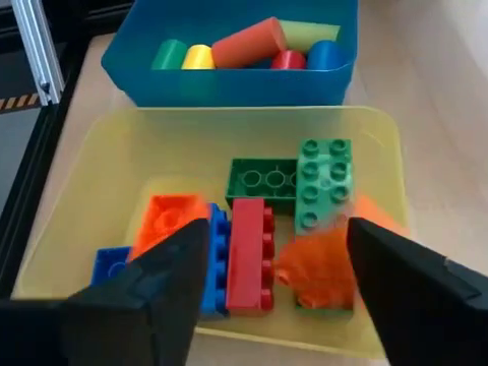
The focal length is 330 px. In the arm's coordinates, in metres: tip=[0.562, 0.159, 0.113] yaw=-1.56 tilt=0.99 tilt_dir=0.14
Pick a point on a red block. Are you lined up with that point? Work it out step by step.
Red block: at (247, 253)
Where the gripper would land, going straight down: (300, 315)
Offset right in the image: about -0.024 m
Offset up in the image: about 0.025 m
Image right, in the arm's axes = (cos(yaw), sin(yaw)) = (cos(-1.56), sin(-1.56)) = (0.011, -1.000)
Image up, in the arm's axes = (-sin(yaw), cos(yaw)) = (1.000, 0.011)
Move = offset right * image right + offset up * image up = -0.024 * (0.011, -1.000) + 0.025 * (1.000, 0.011) = (0.025, 0.024) m
New position = tip + move = (0.562, 0.159) + (0.025, 0.024) = (0.587, 0.183) m
Distance to move = sqrt(0.025^2 + 0.024^2) = 0.035 m
Lined up (within 0.02 m)? 0.035 >= 0.02, so no
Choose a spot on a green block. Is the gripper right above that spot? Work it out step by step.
Green block: at (322, 183)
Where the gripper would land, going straight down: (300, 315)
Offset right in the image: about 0.022 m
Offset up in the image: about 0.059 m
Image right, in the arm's axes = (cos(yaw), sin(yaw)) = (cos(-1.56), sin(-1.56)) = (0.011, -1.000)
Image up, in the arm's axes = (-sin(yaw), cos(yaw)) = (1.000, 0.011)
Move = offset right * image right + offset up * image up = 0.022 * (0.011, -1.000) + 0.059 * (1.000, 0.011) = (0.059, -0.021) m
New position = tip + move = (0.562, 0.159) + (0.059, -0.021) = (0.621, 0.138) m
Distance to move = sqrt(0.059^2 + (-0.021)^2) = 0.063 m
Lined up (within 0.02 m)? 0.063 >= 0.02, so no
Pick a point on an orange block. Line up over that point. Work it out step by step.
Orange block: at (322, 269)
Where the gripper would land, going straight down: (300, 315)
Offset right in the image: about 0.015 m
Offset up in the image: about 0.012 m
Image right, in the arm's axes = (cos(yaw), sin(yaw)) = (cos(-1.56), sin(-1.56)) = (0.011, -1.000)
Image up, in the arm's axes = (-sin(yaw), cos(yaw)) = (1.000, 0.011)
Move = offset right * image right + offset up * image up = 0.015 * (0.011, -1.000) + 0.012 * (1.000, 0.011) = (0.012, -0.015) m
New position = tip + move = (0.562, 0.159) + (0.012, -0.015) = (0.574, 0.144) m
Distance to move = sqrt(0.012^2 + (-0.015)^2) = 0.019 m
Lined up already (within 0.02 m)? 0.019 < 0.02, so yes
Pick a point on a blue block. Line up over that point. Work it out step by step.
Blue block: at (217, 253)
Where the gripper would land, going straight down: (300, 315)
Offset right in the image: about -0.042 m
Offset up in the image: about 0.026 m
Image right, in the arm's axes = (cos(yaw), sin(yaw)) = (cos(-1.56), sin(-1.56)) = (0.011, -1.000)
Image up, in the arm's axes = (-sin(yaw), cos(yaw)) = (1.000, 0.011)
Move = offset right * image right + offset up * image up = -0.042 * (0.011, -1.000) + 0.026 * (1.000, 0.011) = (0.026, 0.042) m
New position = tip + move = (0.562, 0.159) + (0.026, 0.042) = (0.588, 0.201) m
Distance to move = sqrt(0.026^2 + 0.042^2) = 0.049 m
Lined up already (within 0.02 m)? 0.049 >= 0.02, so no
